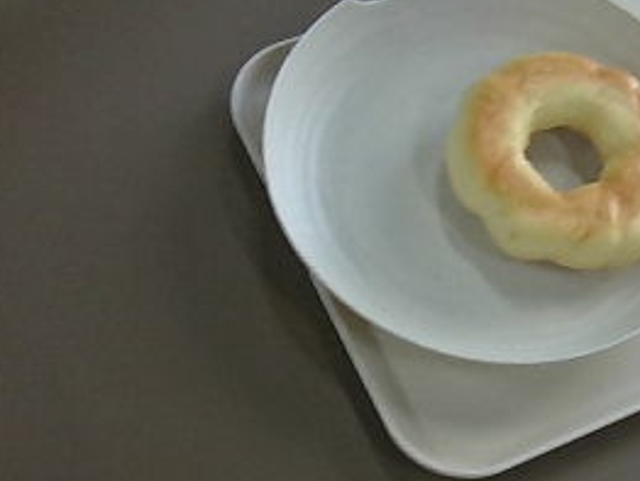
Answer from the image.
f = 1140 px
1. What's the camera depth reading for the spot at pixel <50, 238> in cm? A rough figure will do. Digits only.
50
2. how far the spot at pixel <313, 303> from the spot at pixel <519, 277>
Measure in cm. A rough figure will do. Digits only.
9
3. Camera-to-spot at pixel <519, 277> range in cm? A rough figure will do. Digits only.
48
4. Range to the spot at pixel <636, 101> in cm? A rough figure will do. Digits only.
49
5. For this image, is the spot at pixel <516, 52> less than 28 cm away from the camera?
no
6. please estimate depth for the spot at pixel <313, 303>
Measure in cm. A rough figure will do. Digits only.
48
7. Distance of the spot at pixel <541, 330> from the lens in cm? A rough figure will do. Digits only.
47
8. How far is the spot at pixel <440, 479> from where the picture was taken in cm? A rough figure will do. Digits only.
45
